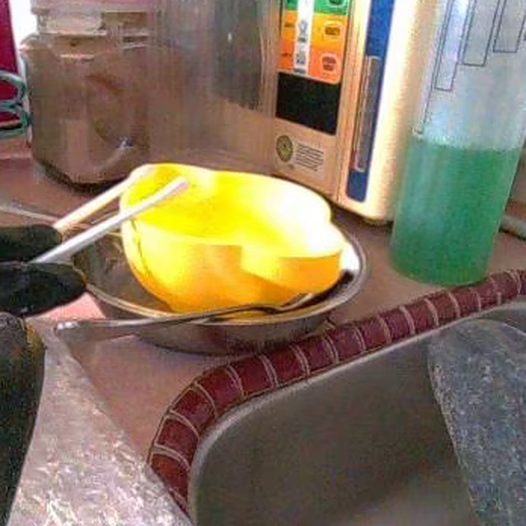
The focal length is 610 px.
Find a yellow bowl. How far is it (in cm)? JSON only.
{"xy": [254, 218], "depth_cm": 34.9}
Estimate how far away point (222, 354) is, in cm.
28.9
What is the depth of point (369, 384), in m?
0.33
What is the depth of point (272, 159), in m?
0.46
